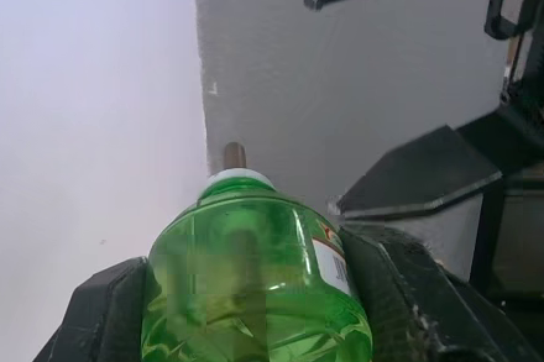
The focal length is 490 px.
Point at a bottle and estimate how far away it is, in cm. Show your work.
Location: (257, 332)
Edges: (142, 330), (345, 264)
Span in pixels = √((345 - 142)² + (330 - 264)²) = 213 px
Actual span ≈ 4.0 cm
Depth = focal length · actual span / span in pixels = 490 · 4.0 / 213 = 9.2 cm
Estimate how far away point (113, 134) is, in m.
0.43
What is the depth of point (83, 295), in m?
0.09
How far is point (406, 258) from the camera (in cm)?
8.1
